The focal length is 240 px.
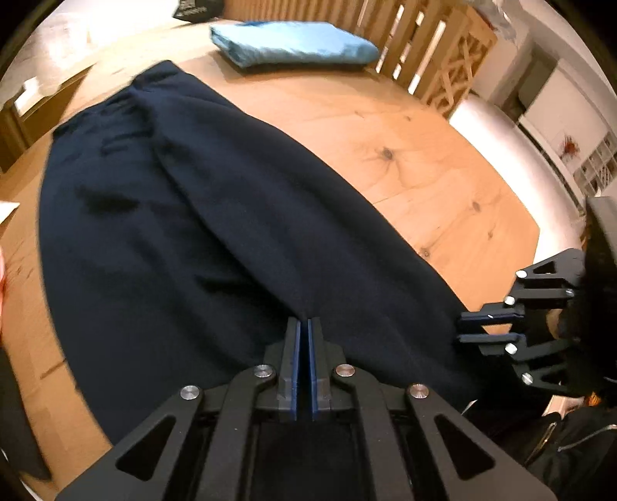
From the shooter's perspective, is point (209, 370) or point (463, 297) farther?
point (463, 297)

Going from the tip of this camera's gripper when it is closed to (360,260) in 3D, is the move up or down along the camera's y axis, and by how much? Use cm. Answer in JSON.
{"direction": "up", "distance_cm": 3.5}

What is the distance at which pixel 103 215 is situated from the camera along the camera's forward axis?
13.0 cm

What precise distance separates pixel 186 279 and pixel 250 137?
0.110 meters

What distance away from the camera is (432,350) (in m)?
0.127

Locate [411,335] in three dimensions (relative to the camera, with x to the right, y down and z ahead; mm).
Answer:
(63, 45, 128)

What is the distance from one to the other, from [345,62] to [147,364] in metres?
0.521

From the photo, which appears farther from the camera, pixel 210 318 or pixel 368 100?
pixel 368 100

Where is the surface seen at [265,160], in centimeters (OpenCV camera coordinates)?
(-2.8, -6.9, 15.2)

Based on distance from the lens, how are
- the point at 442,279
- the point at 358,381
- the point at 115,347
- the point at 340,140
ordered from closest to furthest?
the point at 358,381, the point at 115,347, the point at 442,279, the point at 340,140

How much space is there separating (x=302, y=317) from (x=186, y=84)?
0.978 feet

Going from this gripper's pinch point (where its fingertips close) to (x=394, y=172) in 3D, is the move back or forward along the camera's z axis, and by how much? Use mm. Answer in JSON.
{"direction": "forward", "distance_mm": 94}

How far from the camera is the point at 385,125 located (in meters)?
0.271

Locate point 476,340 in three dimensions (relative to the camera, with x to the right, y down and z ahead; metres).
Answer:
(0.110, 0.052, 0.118)

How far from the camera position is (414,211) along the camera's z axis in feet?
0.672

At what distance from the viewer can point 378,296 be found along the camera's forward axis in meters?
0.132

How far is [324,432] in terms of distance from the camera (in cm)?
9.6

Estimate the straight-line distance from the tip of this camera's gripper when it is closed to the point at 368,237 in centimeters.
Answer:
6.4

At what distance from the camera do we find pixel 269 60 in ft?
0.919

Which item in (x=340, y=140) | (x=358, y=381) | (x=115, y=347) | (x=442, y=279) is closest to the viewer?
(x=358, y=381)

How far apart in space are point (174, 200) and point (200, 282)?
66 mm

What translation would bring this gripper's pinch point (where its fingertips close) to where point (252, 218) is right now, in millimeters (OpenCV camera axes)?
(-31, -59, 2)

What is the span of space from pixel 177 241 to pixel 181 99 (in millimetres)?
157

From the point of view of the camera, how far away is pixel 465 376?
0.121 meters

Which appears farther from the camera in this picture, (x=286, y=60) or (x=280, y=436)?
(x=286, y=60)

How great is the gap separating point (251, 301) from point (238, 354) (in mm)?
28

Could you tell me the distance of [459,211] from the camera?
22.3 centimetres
